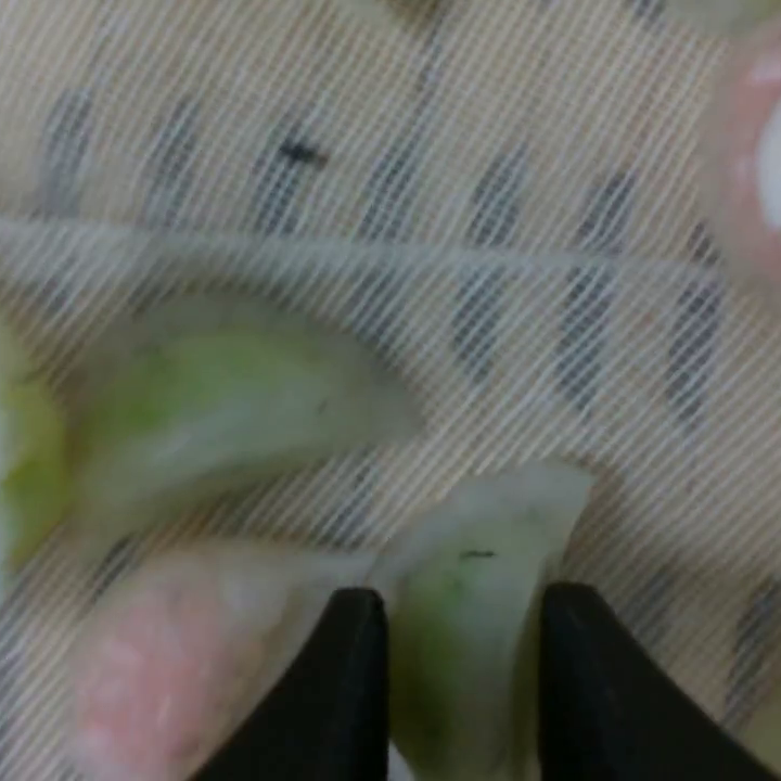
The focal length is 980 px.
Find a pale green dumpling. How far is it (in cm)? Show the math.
Location: (472, 542)
Edge pixels: (382, 594), (534, 631)
Size in the image = √((534 − 382)² + (631 − 594)²) = 156 px
True size ≈ 1.8 cm
Depth = focal length × true size ÷ size in the image = 980 × 1.8 ÷ 156 = 11.3 cm
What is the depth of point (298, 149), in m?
0.117
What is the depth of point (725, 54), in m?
0.115
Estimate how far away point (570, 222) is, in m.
0.117
